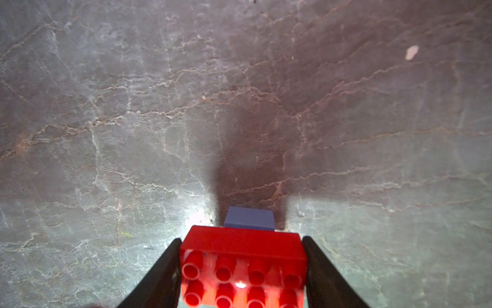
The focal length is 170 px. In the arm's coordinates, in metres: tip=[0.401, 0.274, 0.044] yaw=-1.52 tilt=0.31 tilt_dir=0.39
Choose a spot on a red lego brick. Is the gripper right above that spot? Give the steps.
Red lego brick: at (243, 267)
Going straight down, the gripper lands at: (244, 249)
Gap right in the picture ≈ 0.001 m
Gap up in the picture ≈ 0.000 m
Picture right, in the arm's axes = (cos(yaw), sin(yaw)) = (cos(-1.52), sin(-1.52)) = (0.051, -0.999)
Picture up, in the arm's axes = (-sin(yaw), cos(yaw)) = (0.999, 0.051)
Move = gap right × picture right + gap up × picture up = 0.001 × (0.051, -0.999) + 0.000 × (0.999, 0.051) = (0.000, -0.001) m
Goal = tip + move = (0.401, 0.274) + (0.000, -0.001) = (0.401, 0.273) m
Length of the move = √(0.000² + (-0.001)²) = 0.001 m
Lined up (within 0.02 m)? 0.001 < 0.02, so yes
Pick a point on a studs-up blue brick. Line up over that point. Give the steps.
Studs-up blue brick: at (245, 218)
Going straight down, the gripper lands at: (244, 249)
Gap right in the picture ≈ -0.002 m
Gap up in the picture ≈ 0.007 m
Picture right, in the arm's axes = (cos(yaw), sin(yaw)) = (cos(-1.52), sin(-1.52)) = (0.051, -0.999)
Picture up, in the arm's axes = (-sin(yaw), cos(yaw)) = (0.999, 0.051)
Move = gap right × picture right + gap up × picture up = -0.002 × (0.051, -0.999) + 0.007 × (0.999, 0.051) = (0.007, 0.002) m
Goal = tip + move = (0.401, 0.274) + (0.007, 0.002) = (0.408, 0.276) m
Length of the move = √(0.007² + 0.002²) = 0.007 m
Already lined up (within 0.02 m)? 0.007 < 0.02, so yes
